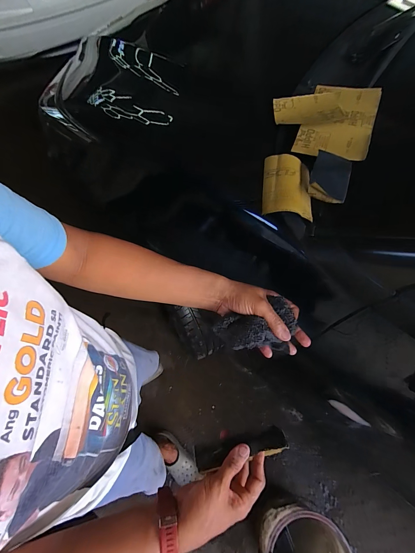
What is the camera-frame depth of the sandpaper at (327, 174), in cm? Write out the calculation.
Edges: (335, 155), (323, 201)
Physical size across the line of sight ~ 9.5 cm
Size in the image = sqrt((335 - 323)**2 + (201 - 155)**2) = 48 px
Focal length ~ 260 px
Distance from the camera = focal length * physical size / size in the image = 260 * 9.5 / 48 = 51.5 cm
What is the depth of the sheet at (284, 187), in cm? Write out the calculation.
Edges: (287, 153), (287, 212)
Physical size across the line of sight ~ 11.7 cm
Size in the image = 212 - 153 = 59 px
Distance from the camera = focal length * physical size / size in the image = 260 * 11.7 / 59 = 51.6 cm
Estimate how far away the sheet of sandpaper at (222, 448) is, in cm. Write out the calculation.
Edges: (194, 461), (285, 436)
Physical size across the line of sight ~ 14.4 cm
Size in the image = sqrt((285 - 194)**2 + (461 - 436)**2) = 94 px
Distance from the camera = focal length * physical size / size in the image = 260 * 14.4 / 94 = 39.8 cm
